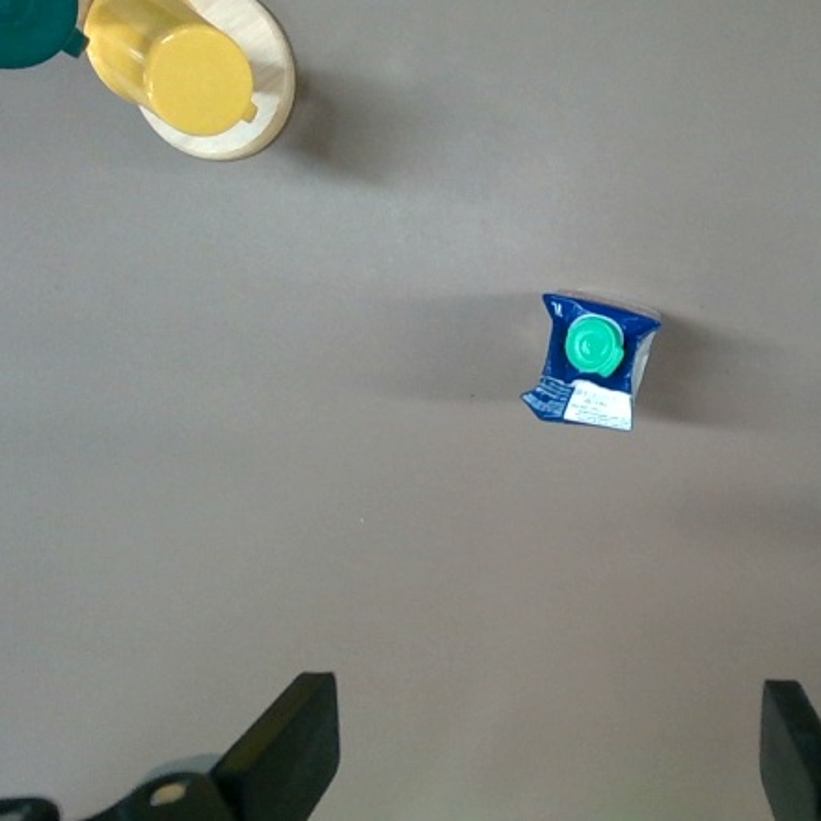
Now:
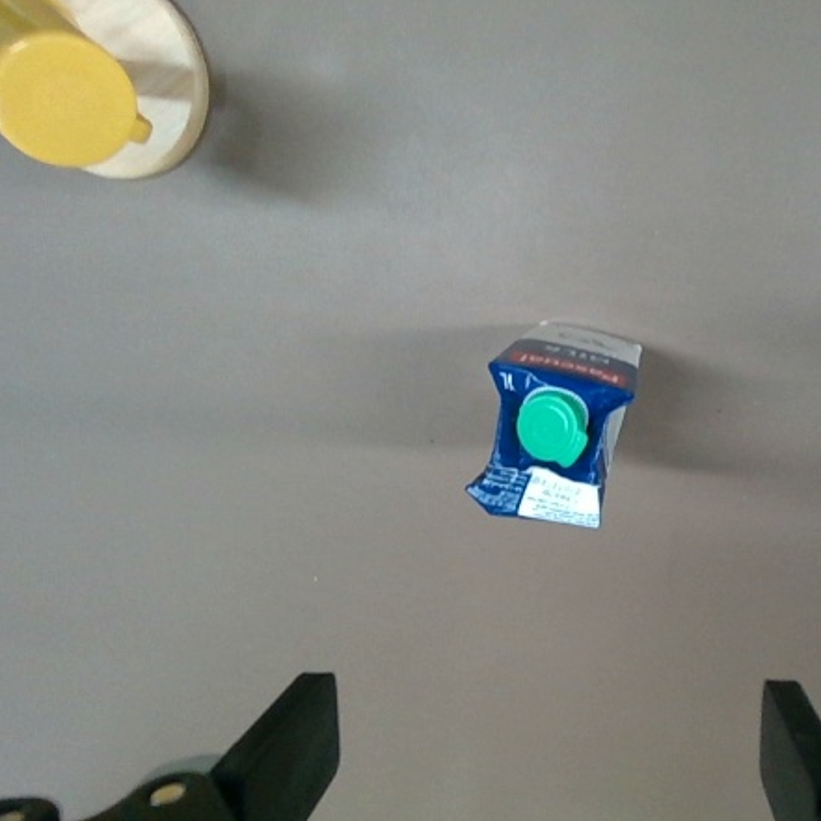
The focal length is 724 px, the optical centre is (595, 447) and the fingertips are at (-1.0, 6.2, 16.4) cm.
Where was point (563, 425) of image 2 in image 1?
[603, 342]
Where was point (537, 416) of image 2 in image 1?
[582, 336]
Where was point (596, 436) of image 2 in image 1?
[631, 353]
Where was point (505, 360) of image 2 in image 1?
[555, 294]
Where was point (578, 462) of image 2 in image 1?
[615, 373]
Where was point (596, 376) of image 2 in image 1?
[629, 310]
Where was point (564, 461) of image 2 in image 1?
[603, 372]
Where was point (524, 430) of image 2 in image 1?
[571, 348]
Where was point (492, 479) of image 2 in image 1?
[543, 388]
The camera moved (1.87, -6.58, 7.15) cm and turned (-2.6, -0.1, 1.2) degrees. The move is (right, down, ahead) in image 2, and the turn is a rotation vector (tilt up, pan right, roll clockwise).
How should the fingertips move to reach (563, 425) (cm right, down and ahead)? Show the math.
Same point in image 1: (603, 342)
Lens distortion: small
With the camera's turn undone = (603, 342) rotated by (2.6, 0.1, -1.2) degrees = (602, 308)
Shift in y = 308 - 425 = -117 px
Pixels from centre = 308 - 447 = -139 px
Depth = (focal length × move down - pixels from centre × move ahead) / shift = (724 × (-6.58) - (-139) × 7.15) / (-117) = (-4763.92 - (-993.85)) / (-117) = -3770.07 / (-117) = 32.2 cm
Right of the camera = (x - centre x) × depth / focal length = (563 - 595) × 32.2 / 724 = -1.4 cm
Down from the camera = (y - centre y) × depth / focal length = (425 - 447) × 32.2 / 724 = -1.0 cm
From the fingertips = (right, down, depth) - fingertips = (-1.4, -1.0, 32.2) - (-1.0, 6.2, 16.4) = (-0.4, -7.2, 15.8) cm
Between the fingers? no
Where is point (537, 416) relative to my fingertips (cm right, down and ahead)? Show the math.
Same point in image 1: (582, 336)
Lens distortion: small
With the camera's turn undone = (582, 336) rotated by (2.6, 0.1, -1.2) degrees = (580, 302)
Shift in y = 302 - 416 = -114 px
Pixels from centre = 302 - 447 = -145 px
Depth = (focal length × move down - pixels from centre × move ahead) / shift = (724 × (-6.58) - (-145) × 7.15) / (-114) = (-4763.92 - (-1036.75)) / (-114) = -3727.17 / (-114) = 32.7 cm
Right of the camera = (x - centre x) × depth / focal length = (537 - 595) × 32.7 / 724 = -2.6 cm
Down from the camera = (y - centre y) × depth / focal length = (416 - 447) × 32.7 / 724 = -1.4 cm
From the fingertips = (right, down, depth) - fingertips = (-2.6, -1.4, 32.7) - (-1.0, 6.2, 16.4) = (-1.6, -7.6, 16.3) cm
Between the fingers? no
